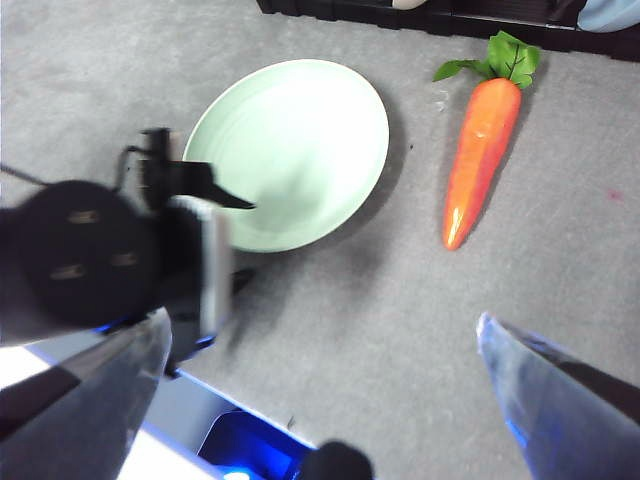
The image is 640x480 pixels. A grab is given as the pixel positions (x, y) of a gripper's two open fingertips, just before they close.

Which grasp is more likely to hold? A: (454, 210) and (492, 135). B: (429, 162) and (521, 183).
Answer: B

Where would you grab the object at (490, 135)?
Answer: [[441, 166], [509, 179]]

